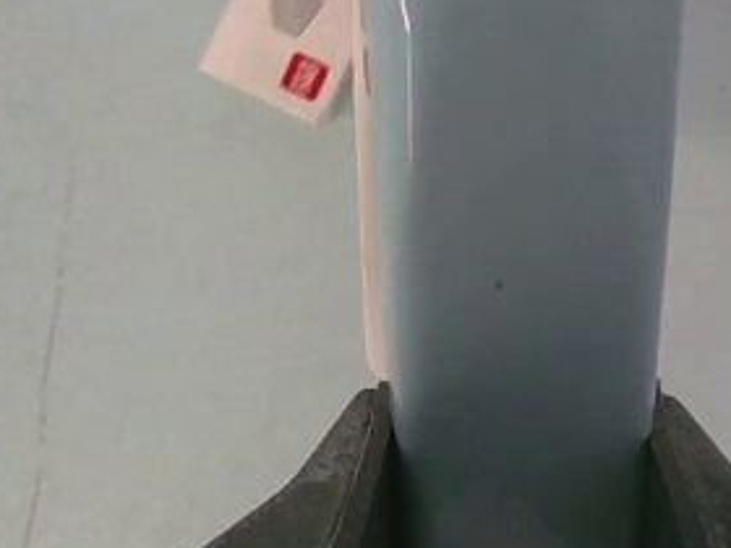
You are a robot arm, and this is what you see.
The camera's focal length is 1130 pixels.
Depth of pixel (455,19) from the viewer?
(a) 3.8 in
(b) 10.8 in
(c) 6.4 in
a

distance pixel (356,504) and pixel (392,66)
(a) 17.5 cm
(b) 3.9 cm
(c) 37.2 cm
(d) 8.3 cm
b

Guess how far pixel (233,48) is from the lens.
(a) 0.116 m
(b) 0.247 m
b

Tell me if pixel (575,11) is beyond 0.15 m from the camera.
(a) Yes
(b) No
b

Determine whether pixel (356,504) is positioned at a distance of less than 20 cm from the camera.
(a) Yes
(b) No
a

